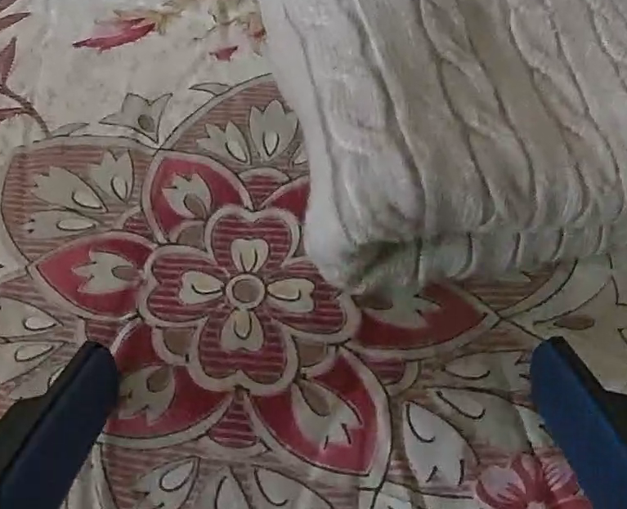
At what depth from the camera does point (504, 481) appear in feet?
0.34

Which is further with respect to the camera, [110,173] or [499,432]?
[110,173]

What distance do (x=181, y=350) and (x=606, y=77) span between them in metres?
0.13

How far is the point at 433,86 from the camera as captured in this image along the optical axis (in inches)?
4.00

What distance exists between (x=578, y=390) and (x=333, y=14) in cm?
9.8

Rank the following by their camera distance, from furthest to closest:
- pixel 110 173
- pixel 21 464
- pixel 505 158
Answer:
pixel 110 173
pixel 505 158
pixel 21 464

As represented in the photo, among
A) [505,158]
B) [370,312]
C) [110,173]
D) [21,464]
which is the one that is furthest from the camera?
[110,173]

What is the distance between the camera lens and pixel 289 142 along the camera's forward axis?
0.496 feet

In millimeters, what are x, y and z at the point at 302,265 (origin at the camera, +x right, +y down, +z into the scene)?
(-3, 3, 129)

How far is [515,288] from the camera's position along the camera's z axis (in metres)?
0.13

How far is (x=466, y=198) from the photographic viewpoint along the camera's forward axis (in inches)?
3.76

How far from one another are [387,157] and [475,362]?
0.06m

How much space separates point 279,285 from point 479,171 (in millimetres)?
57

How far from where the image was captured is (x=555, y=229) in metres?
0.11

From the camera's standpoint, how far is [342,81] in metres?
0.10

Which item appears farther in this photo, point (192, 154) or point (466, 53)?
point (192, 154)

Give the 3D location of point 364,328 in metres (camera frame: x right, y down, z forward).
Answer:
(0.012, 0.018, 0.121)

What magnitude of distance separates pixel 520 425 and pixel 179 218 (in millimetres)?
104

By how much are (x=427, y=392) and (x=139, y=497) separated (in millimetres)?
72

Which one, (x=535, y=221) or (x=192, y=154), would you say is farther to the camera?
(x=192, y=154)

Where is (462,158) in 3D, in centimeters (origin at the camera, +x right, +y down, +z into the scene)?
(3.0, -1.9, 9.6)

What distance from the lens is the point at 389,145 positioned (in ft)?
0.31

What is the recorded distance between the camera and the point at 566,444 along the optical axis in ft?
0.30
